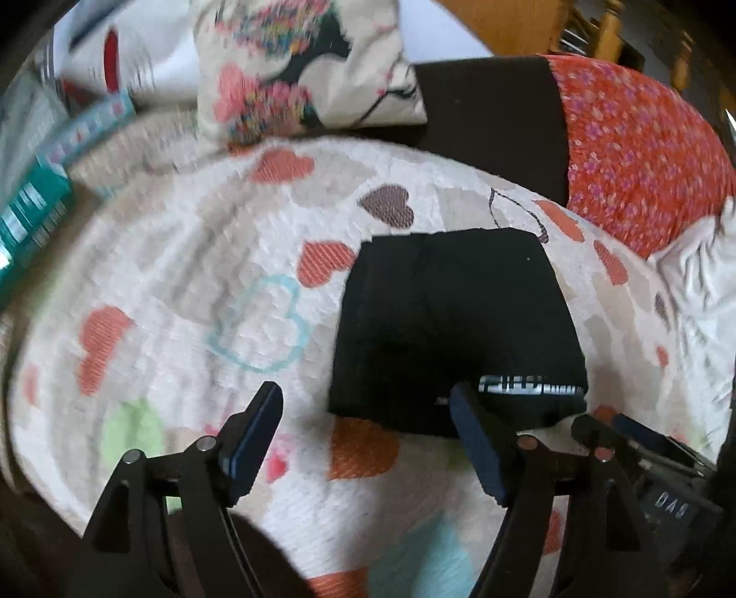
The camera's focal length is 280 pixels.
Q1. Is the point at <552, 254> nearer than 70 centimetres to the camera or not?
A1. yes

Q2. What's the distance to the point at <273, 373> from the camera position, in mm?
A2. ~212 millimetres

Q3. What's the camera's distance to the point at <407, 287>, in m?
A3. ~0.219 metres

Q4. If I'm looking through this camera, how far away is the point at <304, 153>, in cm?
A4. ~37.1 centimetres

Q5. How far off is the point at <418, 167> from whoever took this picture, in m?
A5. ~0.391 metres

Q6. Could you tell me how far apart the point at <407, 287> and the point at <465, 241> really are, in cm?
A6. ~7.8 centimetres

